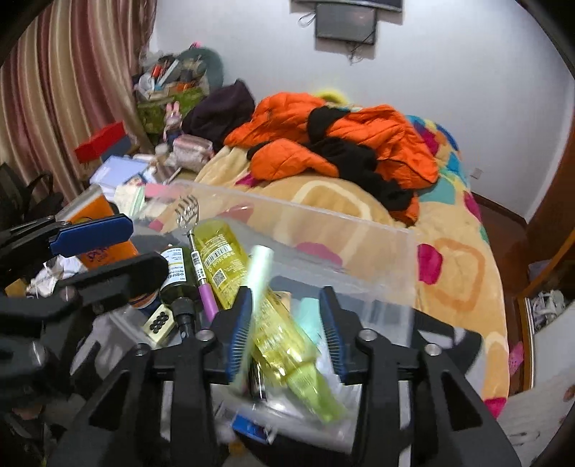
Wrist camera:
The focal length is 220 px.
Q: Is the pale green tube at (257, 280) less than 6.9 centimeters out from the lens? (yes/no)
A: No.
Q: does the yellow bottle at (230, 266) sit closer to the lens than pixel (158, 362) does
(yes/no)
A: No.
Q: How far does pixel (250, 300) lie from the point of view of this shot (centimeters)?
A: 10.8 centimeters.
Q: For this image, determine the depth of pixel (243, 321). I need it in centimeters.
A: 9.3 centimeters.
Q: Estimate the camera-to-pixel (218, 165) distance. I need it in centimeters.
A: 65.5 centimeters.
